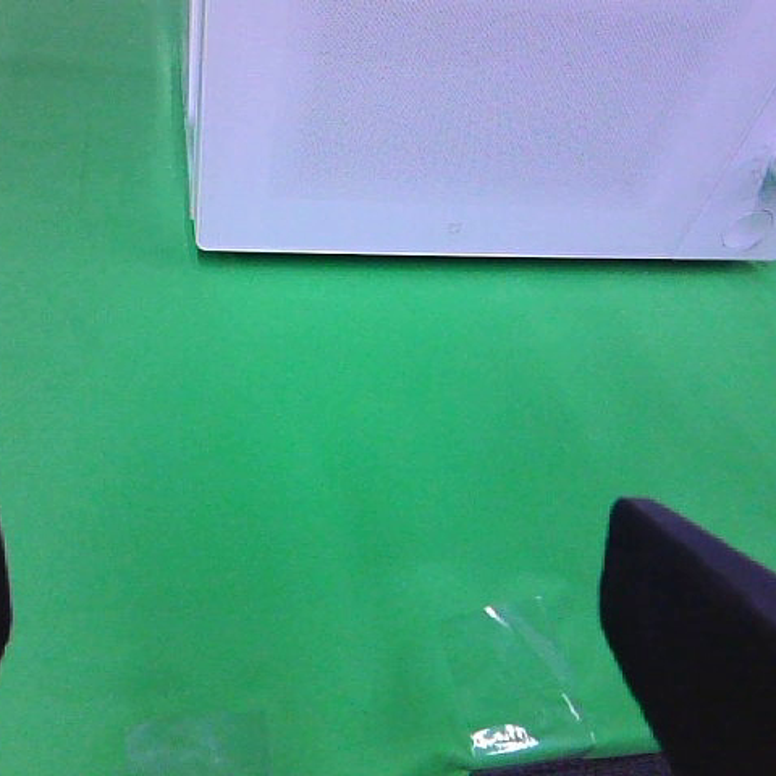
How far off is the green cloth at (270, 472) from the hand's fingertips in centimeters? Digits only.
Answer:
29
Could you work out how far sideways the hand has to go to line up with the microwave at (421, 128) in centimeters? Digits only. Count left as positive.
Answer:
-7
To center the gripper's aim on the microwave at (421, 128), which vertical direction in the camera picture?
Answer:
up
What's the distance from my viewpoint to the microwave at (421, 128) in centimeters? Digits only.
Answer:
44
